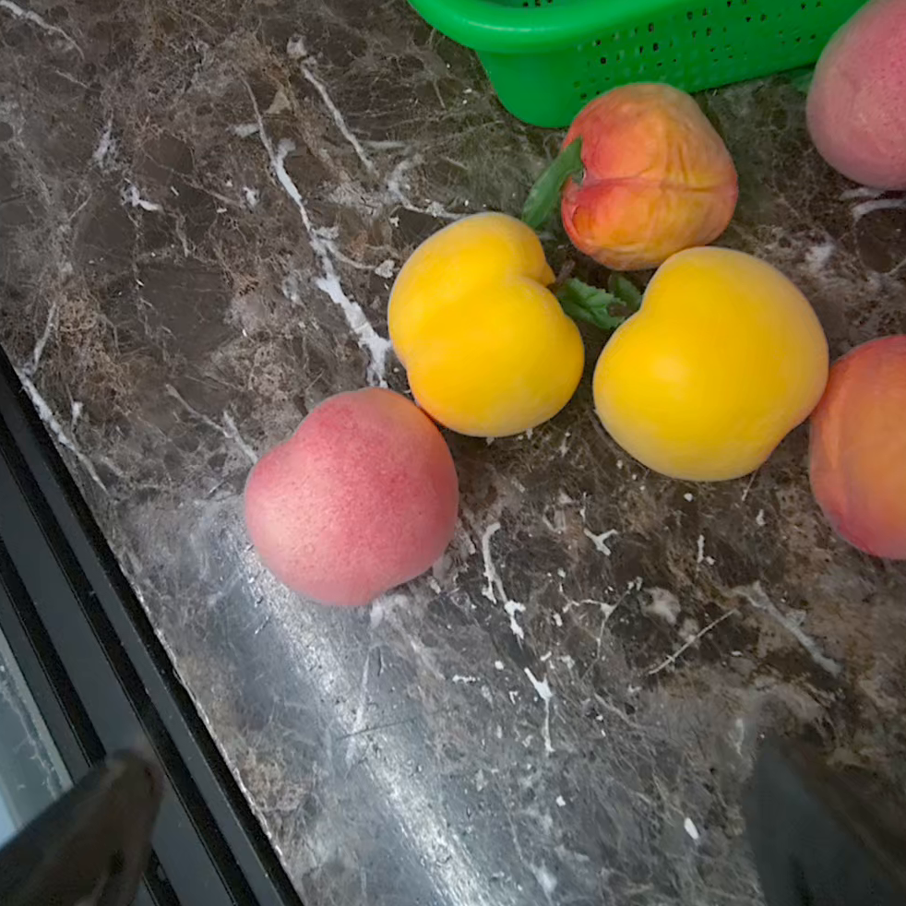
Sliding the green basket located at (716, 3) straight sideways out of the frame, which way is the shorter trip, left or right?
Right
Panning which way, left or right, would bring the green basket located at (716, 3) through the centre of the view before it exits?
Right
